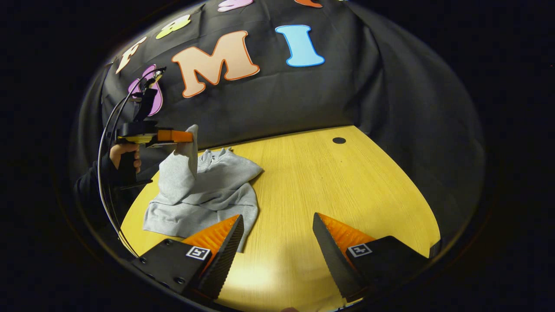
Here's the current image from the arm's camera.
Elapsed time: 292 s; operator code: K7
Query: Calculate the distance from the surface at <256, 190> to the garment at <207, 195>.
Result: 142 mm
Query: Which lies at the greater depth: the garment at <207, 195> or the surface at <199, 118>?
Result: The surface at <199, 118>
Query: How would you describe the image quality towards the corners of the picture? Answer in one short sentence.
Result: The corners fade to black around a round, distorted wide-angle view.
Query: distance camera the surface at <258, 183>
Result: 417 mm
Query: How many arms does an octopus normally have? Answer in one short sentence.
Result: An octopus normally has eight arms.
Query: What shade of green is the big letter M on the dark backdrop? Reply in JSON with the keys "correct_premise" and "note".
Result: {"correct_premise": false, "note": "The big letter M is not green; it is orange or peach-coloured."}
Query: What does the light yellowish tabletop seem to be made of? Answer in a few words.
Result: Wood or wood-effect laminate
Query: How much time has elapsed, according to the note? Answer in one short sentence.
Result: The elapsed time is 292 s.
